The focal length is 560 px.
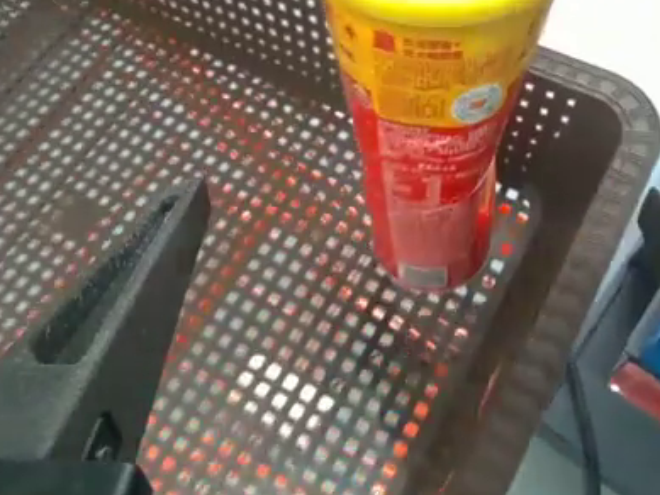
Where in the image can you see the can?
(430, 111)

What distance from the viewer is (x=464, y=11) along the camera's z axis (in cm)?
11.3

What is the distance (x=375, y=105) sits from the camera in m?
0.15

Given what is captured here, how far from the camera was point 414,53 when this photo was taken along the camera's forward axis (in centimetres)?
12.5

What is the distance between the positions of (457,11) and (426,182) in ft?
0.22

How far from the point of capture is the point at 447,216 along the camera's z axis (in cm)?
19.5

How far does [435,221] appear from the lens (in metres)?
0.20

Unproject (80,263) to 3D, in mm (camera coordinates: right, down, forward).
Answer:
(-149, 9, 347)

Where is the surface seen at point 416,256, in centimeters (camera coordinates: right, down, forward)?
(3.6, 0.4, 22.9)

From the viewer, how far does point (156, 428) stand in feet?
1.02

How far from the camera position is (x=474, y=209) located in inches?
7.88

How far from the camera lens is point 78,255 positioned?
0.35 meters

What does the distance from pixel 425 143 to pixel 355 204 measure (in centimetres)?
18.2

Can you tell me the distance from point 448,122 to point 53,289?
0.931 feet
